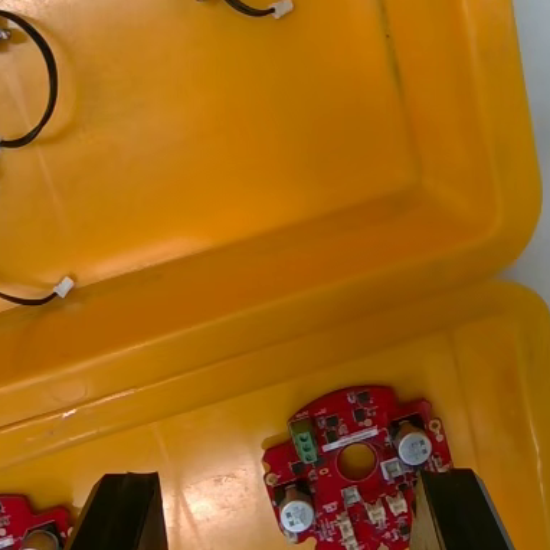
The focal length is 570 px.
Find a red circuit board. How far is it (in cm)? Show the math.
Position in the image: (375, 516)
Endpoints: (315, 537), (394, 393)
Apparent size = sqrt((394 - 315)^2 + (537 - 393)^2) = 164 px
Actual size: about 8.2 cm
Depth = focal length * actual size / apparent size = 570 * 8.2 / 164 = 28.5 cm
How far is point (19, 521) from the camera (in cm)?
26.6
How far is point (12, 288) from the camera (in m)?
0.24
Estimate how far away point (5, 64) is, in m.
0.22
